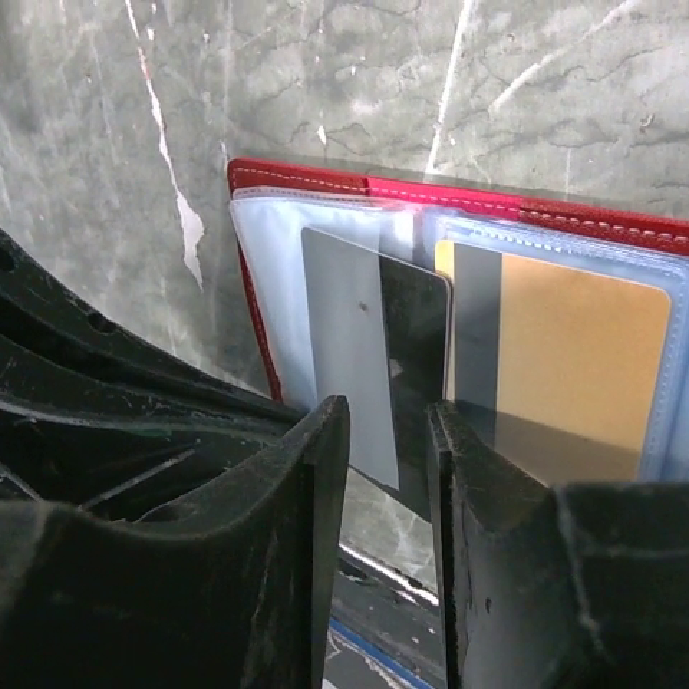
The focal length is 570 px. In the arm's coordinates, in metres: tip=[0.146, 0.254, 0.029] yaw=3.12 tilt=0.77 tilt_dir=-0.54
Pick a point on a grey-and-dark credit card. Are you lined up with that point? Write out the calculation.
Grey-and-dark credit card: pixel (349, 345)
Spot straight below the gripper: (418, 389)
Offset right in the picture: about -0.026 m
Offset up in the picture: about 0.004 m
Picture right, in the arm's axes = (cos(yaw), sin(yaw)) = (cos(3.12), sin(3.12)) = (-1.000, 0.022)
Picture up, in the arm's axes = (-sin(yaw), cos(yaw)) = (-0.022, -1.000)
Move = offset right * picture right + offset up * picture up = -0.026 * (-1.000, 0.022) + 0.004 * (-0.022, -1.000) = (0.026, -0.005) m
Target = tip + move = (0.146, 0.254) + (0.026, -0.005) = (0.172, 0.249) m
Distance to move = sqrt(0.026^2 + (-0.005)^2) = 0.026 m
Lined up (within 0.02 m)? 0.026 >= 0.02, so no
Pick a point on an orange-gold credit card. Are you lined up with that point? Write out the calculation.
Orange-gold credit card: pixel (572, 359)
Spot straight below the gripper: (418, 389)
Offset right in the picture: about 0.041 m
Offset up in the picture: about 0.026 m
Picture right, in the arm's axes = (cos(yaw), sin(yaw)) = (cos(3.12), sin(3.12)) = (-1.000, 0.022)
Picture up, in the arm's axes = (-sin(yaw), cos(yaw)) = (-0.022, -1.000)
Move = offset right * picture right + offset up * picture up = 0.041 * (-1.000, 0.022) + 0.026 * (-0.022, -1.000) = (-0.042, -0.025) m
Target = tip + move = (0.146, 0.254) + (-0.042, -0.025) = (0.104, 0.229) m
Distance to move = sqrt((-0.042)^2 + (-0.025)^2) = 0.049 m
Lined up (within 0.02 m)? 0.049 >= 0.02, so no
